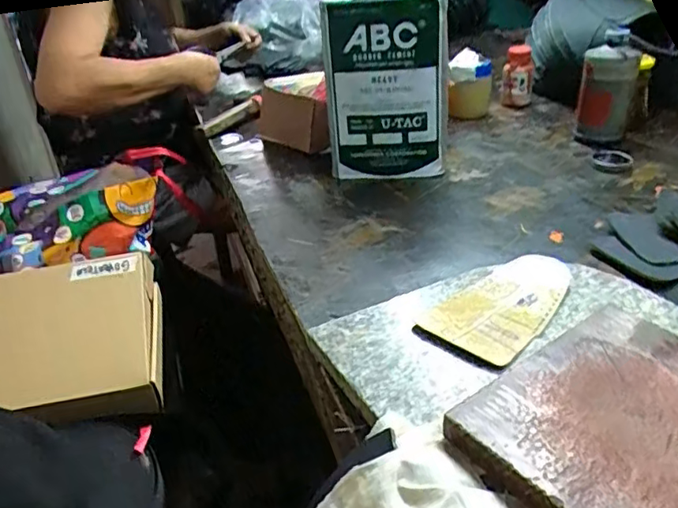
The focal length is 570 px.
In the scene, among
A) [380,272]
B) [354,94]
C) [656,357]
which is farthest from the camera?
[354,94]

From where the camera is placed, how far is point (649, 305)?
1.544 feet

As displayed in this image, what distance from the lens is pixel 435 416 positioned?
1.236ft

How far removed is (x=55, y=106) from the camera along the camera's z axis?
115.9 cm

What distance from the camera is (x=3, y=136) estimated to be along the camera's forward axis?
58.64 inches

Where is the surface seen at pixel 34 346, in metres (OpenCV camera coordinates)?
(-0.456, 0.139, 0.858)

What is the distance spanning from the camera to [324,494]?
371 mm

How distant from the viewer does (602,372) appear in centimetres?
37.3

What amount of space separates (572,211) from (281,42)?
1095mm

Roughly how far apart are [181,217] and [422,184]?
64.2 cm

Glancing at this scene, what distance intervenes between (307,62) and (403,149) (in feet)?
2.877

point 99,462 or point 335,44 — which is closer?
point 99,462

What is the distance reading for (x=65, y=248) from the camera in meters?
0.920

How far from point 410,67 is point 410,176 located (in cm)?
14.0

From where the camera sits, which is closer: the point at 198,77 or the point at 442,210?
the point at 442,210

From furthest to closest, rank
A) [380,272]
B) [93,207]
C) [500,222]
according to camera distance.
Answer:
[93,207] > [500,222] > [380,272]

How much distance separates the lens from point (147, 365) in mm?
898

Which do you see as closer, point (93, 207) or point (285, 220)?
point (285, 220)

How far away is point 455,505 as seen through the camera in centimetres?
31.6

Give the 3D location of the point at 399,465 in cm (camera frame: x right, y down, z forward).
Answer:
(3.6, 12.6, 34.3)

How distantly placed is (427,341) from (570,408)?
0.126 meters

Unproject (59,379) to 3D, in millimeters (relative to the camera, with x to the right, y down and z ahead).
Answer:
(-434, 195, 891)

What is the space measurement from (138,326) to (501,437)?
65.4 centimetres
